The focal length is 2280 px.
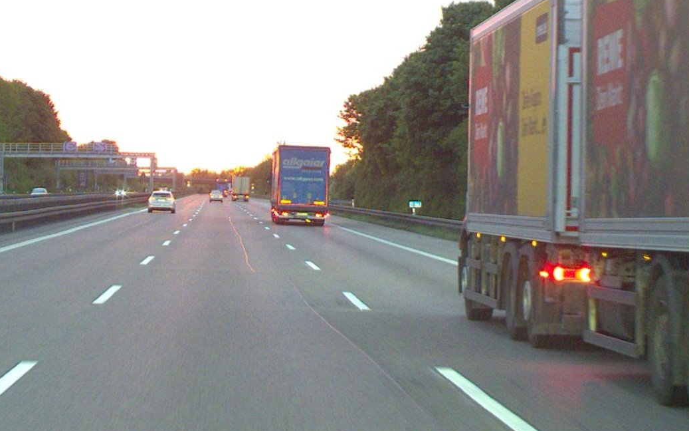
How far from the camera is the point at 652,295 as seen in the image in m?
18.6

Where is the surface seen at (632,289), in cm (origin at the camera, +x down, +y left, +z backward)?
(61, -241, -1911)

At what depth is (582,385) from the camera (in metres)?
20.2

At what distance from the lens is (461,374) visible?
21058 millimetres

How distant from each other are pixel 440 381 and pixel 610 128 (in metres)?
2.82

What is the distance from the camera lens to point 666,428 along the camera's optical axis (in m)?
16.3

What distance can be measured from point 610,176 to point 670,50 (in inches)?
148

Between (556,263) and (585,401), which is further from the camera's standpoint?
(556,263)

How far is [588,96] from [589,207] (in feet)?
3.36

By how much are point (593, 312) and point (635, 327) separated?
2035 millimetres

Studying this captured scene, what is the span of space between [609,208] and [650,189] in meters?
3.10

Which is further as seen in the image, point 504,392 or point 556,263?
point 556,263

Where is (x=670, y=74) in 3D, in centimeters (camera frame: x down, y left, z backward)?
(-105, -243, -1715)

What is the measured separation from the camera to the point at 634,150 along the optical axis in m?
18.7

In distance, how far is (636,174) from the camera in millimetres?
18530

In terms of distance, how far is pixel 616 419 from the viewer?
16.9m

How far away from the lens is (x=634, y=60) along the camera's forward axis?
18535 millimetres

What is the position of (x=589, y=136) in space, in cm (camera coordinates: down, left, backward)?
(-73, -224, -2101)

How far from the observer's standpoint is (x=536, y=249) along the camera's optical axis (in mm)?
25157

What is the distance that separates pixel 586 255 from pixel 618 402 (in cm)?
303
